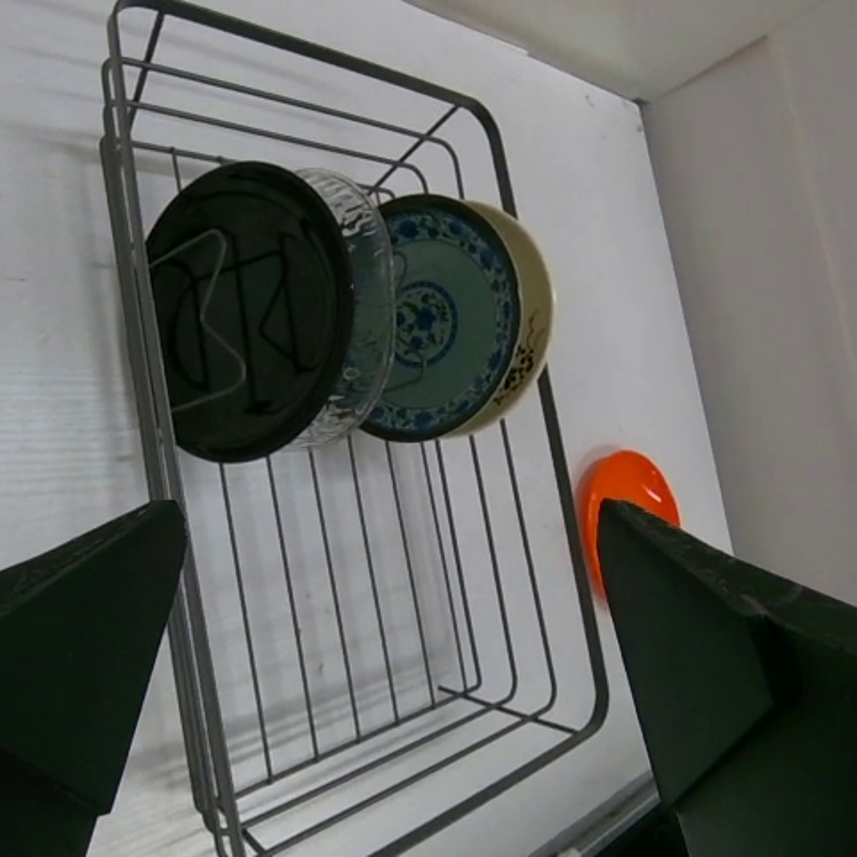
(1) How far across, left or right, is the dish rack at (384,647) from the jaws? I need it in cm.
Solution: 1.2 to the left
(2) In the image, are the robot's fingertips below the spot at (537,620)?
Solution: no
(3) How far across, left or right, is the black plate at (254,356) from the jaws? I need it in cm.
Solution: 7.1 to the left
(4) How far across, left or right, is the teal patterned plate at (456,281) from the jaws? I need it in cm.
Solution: 3.3 to the right
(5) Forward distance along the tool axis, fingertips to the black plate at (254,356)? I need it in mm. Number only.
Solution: 166
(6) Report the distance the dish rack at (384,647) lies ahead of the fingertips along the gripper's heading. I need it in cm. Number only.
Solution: 10.3
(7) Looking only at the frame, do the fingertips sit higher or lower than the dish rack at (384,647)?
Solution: higher
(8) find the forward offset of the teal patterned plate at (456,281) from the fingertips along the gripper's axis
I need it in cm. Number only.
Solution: 25.9
